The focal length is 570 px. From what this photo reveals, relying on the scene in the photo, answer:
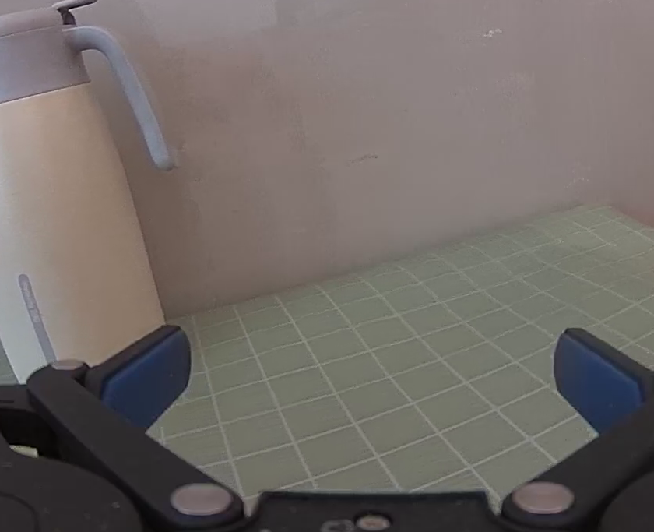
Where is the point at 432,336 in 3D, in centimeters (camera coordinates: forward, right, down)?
(39.8, 7.2, 5.0)

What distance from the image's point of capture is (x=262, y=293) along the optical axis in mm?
527

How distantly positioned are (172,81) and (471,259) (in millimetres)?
299

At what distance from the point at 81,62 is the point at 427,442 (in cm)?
32.1

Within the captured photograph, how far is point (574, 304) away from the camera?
0.398 m

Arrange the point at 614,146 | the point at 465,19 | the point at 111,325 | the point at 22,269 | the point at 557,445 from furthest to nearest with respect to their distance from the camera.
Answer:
the point at 614,146 > the point at 465,19 > the point at 111,325 > the point at 22,269 > the point at 557,445

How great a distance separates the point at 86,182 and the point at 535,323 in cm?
31.5

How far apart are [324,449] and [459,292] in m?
0.197

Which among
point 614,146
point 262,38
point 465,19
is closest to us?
point 262,38

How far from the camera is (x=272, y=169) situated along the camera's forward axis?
497 millimetres

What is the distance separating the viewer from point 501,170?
561 millimetres

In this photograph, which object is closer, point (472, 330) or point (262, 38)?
point (472, 330)

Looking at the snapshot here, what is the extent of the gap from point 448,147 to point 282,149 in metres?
0.161

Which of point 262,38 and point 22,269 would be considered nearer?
point 22,269

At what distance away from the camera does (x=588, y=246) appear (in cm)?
48.5

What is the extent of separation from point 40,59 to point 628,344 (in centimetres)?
41.6

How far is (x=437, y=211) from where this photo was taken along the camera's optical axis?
553 millimetres

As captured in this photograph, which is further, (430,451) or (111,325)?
(111,325)

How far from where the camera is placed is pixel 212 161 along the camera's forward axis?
0.481 meters

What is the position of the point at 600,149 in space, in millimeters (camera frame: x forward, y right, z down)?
(592, 307, -126)

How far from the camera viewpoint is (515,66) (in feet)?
1.750

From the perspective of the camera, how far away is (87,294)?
358 mm

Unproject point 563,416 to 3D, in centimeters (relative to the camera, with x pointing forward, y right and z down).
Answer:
(29.1, 12.6, 8.5)
